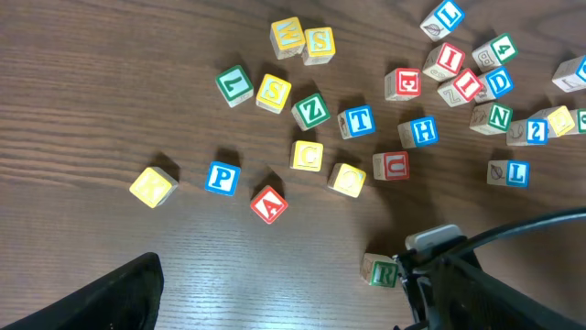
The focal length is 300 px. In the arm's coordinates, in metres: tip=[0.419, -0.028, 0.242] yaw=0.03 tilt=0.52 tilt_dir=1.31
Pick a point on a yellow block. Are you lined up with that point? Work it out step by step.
Yellow block: pixel (308, 150)
Going straight down, the gripper lands at: (259, 205)
Gap right in the image ≈ 0.051 m
Gap up in the image ≈ 0.058 m
Image right, in the arm's axes = (cos(yaw), sin(yaw)) = (cos(0.03), sin(0.03)) = (1.000, 0.030)
Image up, in the arm's axes = (-sin(yaw), cos(yaw)) = (-0.030, 1.000)
Move = gap right × image right + gap up × image up = 0.051 × (1.000, 0.030) + 0.058 × (-0.030, 1.000) = (0.049, 0.060) m
Goal = tip + move = (0.419, -0.028) + (0.049, 0.060) = (0.468, 0.032) m
Length of the move = √(0.049² + 0.060²) = 0.077 m
Lined up (within 0.02 m)? 0.077 ≥ 0.02, so no
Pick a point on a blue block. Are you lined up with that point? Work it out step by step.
Blue block: pixel (222, 174)
Going straight down, the gripper lands at: (259, 205)
Gap right in the image ≈ -0.037 m
Gap up in the image ≈ 0.031 m
Image right, in the arm's axes = (cos(yaw), sin(yaw)) = (cos(0.03), sin(0.03)) = (1.000, 0.030)
Image up, in the arm's axes = (-sin(yaw), cos(yaw)) = (-0.030, 1.000)
Move = gap right × image right + gap up × image up = -0.037 × (1.000, 0.030) + 0.031 × (-0.030, 1.000) = (-0.038, 0.030) m
Goal = tip + move = (0.419, -0.028) + (-0.038, 0.030) = (0.381, 0.002) m
Length of the move = √((-0.038)² + 0.030²) = 0.048 m
Lined up (within 0.02 m)? 0.048 ≥ 0.02, so no
